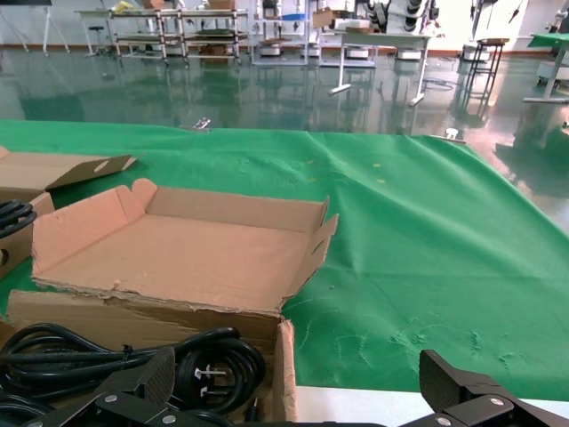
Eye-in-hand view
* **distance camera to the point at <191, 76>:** 4.16 m
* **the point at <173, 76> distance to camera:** 4.17 m
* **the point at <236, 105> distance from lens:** 3.29 m
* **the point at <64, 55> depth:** 5.21 m
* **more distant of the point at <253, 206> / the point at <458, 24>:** The point at <458, 24>
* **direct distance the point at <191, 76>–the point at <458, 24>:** 3.24 m
